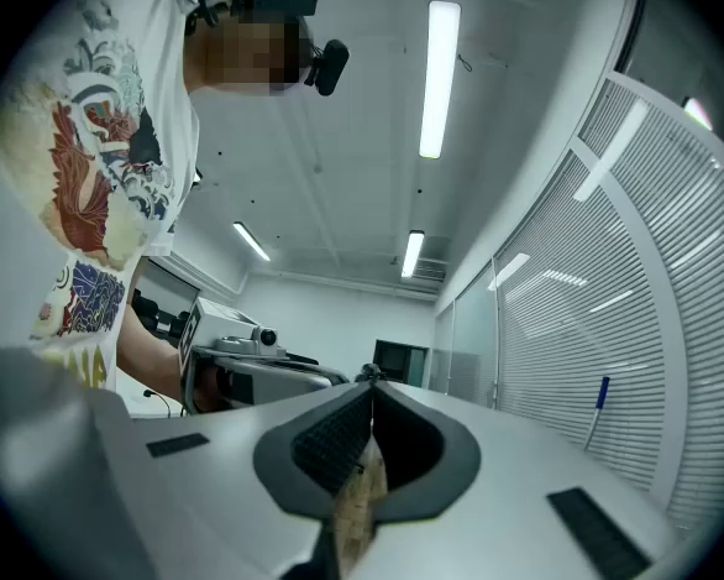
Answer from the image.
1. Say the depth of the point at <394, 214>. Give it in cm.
310.0
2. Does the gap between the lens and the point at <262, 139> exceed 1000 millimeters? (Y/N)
Y
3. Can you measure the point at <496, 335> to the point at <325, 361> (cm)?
375.6
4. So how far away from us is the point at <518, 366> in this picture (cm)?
108.4
